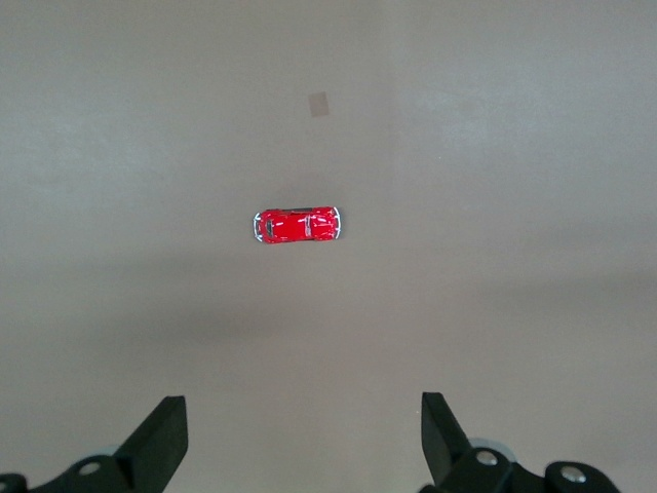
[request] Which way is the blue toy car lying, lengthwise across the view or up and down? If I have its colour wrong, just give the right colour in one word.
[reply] Red
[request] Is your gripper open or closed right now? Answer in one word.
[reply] Open
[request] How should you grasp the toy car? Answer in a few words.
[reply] Gently, across its narrow sides
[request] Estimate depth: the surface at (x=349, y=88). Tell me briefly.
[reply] 52.0 cm or so.
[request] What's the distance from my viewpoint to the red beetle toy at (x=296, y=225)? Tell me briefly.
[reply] Roughly 52.6 cm.
